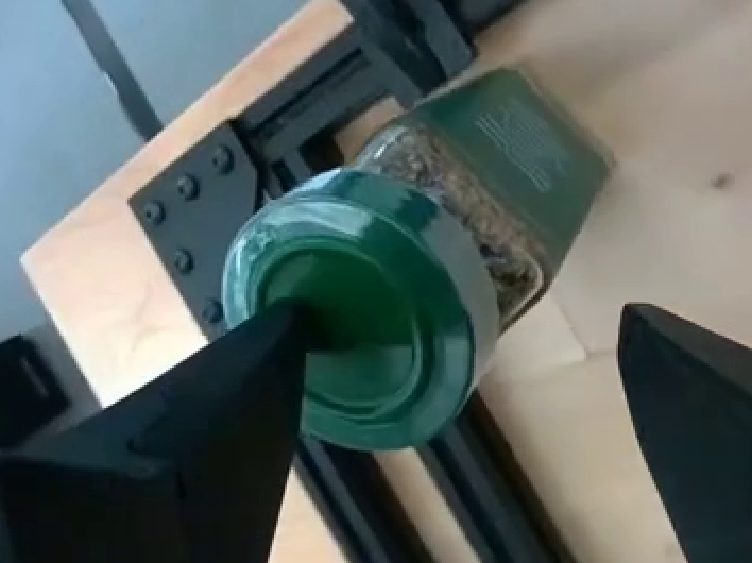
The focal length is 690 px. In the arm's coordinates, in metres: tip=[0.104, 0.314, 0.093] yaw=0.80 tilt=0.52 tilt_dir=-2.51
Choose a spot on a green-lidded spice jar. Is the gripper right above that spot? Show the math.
Green-lidded spice jar: pixel (417, 241)
Where the gripper would land: (448, 335)
Gap right in the picture ≈ -0.002 m
Gap up in the picture ≈ 0.018 m
Picture right, in the arm's axes = (cos(yaw), sin(yaw)) = (cos(0.80), sin(0.80)) = (0.697, 0.717)
Picture up, in the arm's axes = (-sin(yaw), cos(yaw)) = (-0.717, 0.697)
Move = gap right × picture right + gap up × picture up = -0.002 × (0.697, 0.717) + 0.018 × (-0.717, 0.697) = (-0.014, 0.011) m
Goal = tip + move = (0.104, 0.314) + (-0.014, 0.011) = (0.090, 0.325) m
Length of the move = √((-0.014)² + 0.011²) = 0.018 m
Lined up (within 0.02 m)? 0.018 < 0.02, so yes
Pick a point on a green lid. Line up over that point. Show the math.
Green lid: pixel (357, 249)
Where the gripper would land: (448, 335)
Gap right in the picture ≈ -0.010 m
Gap up in the picture ≈ 0.016 m
Picture right, in the arm's axes = (cos(yaw), sin(yaw)) = (cos(0.80), sin(0.80)) = (0.697, 0.717)
Picture up, in the arm's axes = (-sin(yaw), cos(yaw)) = (-0.717, 0.697)
Move = gap right × picture right + gap up × picture up = -0.010 × (0.697, 0.717) + 0.016 × (-0.717, 0.697) = (-0.018, 0.004) m
Goal = tip + move = (0.104, 0.314) + (-0.018, 0.004) = (0.086, 0.318) m
Length of the move = √((-0.018)² + 0.004²) = 0.018 m
Already lined up (within 0.02 m)? 0.018 < 0.02, so yes
